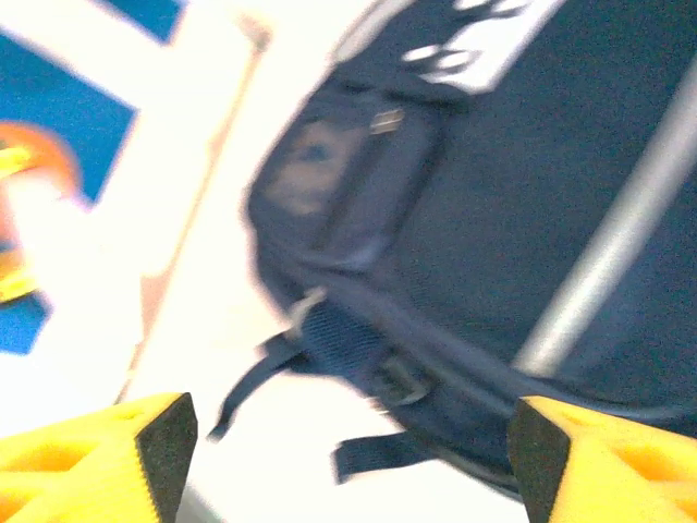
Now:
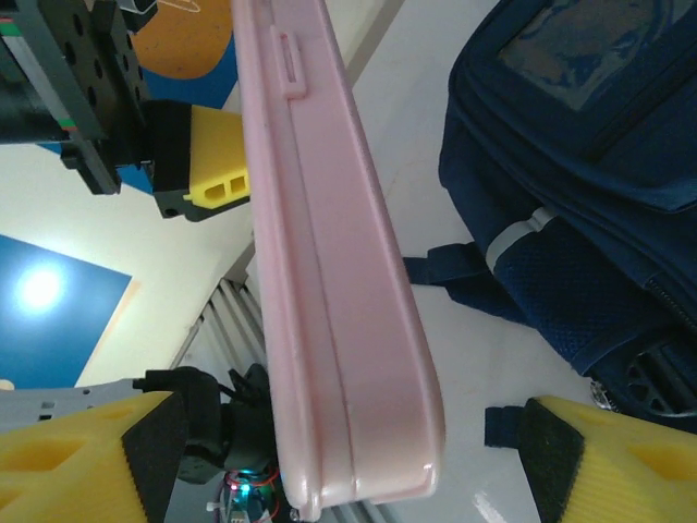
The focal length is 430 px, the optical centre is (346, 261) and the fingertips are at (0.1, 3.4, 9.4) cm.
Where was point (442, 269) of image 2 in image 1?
[277, 357]
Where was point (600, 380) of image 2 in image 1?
[377, 394]
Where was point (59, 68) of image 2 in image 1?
out of view
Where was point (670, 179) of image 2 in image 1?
[349, 253]
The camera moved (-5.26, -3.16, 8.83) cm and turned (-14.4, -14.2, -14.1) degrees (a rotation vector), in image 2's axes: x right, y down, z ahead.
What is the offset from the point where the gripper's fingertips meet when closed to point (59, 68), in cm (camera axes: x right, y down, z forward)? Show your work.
Match in image 1: out of view, so can't triangulate
Depth by eye ≈ 12.9 cm
Right of the camera = (x - centre x) · depth / focal length = (59 - 346) · 12.9 / 430 = -8.6 cm
Down from the camera = (y - centre y) · depth / focal length = (68 - 261) · 12.9 / 430 = -5.8 cm
From the fingertips = (right, down, depth) - fingertips = (-8.6, -5.8, 12.9) - (0.1, 3.4, 9.4) = (-8.7, -9.2, 3.5) cm
If I closed now, would that point be between the fingertips? no
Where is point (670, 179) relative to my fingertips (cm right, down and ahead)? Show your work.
Match in image 1: (349, 253)
Lens distortion: small
Corrected for the turn = (349, 253) rotated by (14.4, 14.2, 14.1) degrees = (476, 155)
Parallax in x = 476 - 670 = -194 px
Pixels from centre = 476 - 346 = 130 px
Depth = (focal length · move right - pixels from centre · move ahead) / parallax = (430 · (-5.26) - 130 · 8.83) / (-194) = (-2261.8 - 1147.9) / (-194) = -3409.7 / (-194) = 17.6 cm
Right of the camera ≈ 13.5 cm
Down from the camera ≈ -3.4 cm
From the fingertips = (right, down, depth) - fingertips = (13.5, -3.4, 17.6) - (0.1, 3.4, 9.4) = (13.4, -6.8, 8.2) cm
If I closed now, would that point be between the fingertips? no
